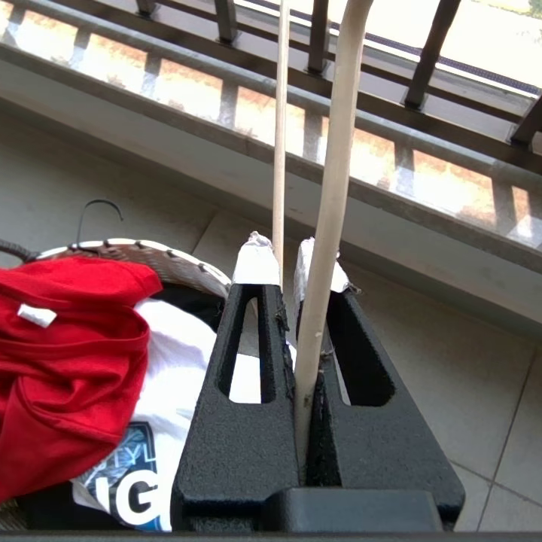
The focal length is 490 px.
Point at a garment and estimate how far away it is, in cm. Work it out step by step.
Pixel: (13, 386)
Endpoints: (11, 269), (24, 493)
Span in the image = √((24 − 11)² + (493 − 269)²) = 224 px
True span ≈ 19.8 cm
Depth = focal length × true span ÷ span in the image = 490 × 19.8 ÷ 224 = 43.3 cm
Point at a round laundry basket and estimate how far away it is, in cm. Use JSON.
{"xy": [177, 266], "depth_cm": 52.3}
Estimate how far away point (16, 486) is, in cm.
42.9
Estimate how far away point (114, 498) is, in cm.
42.8
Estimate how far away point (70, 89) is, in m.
0.767
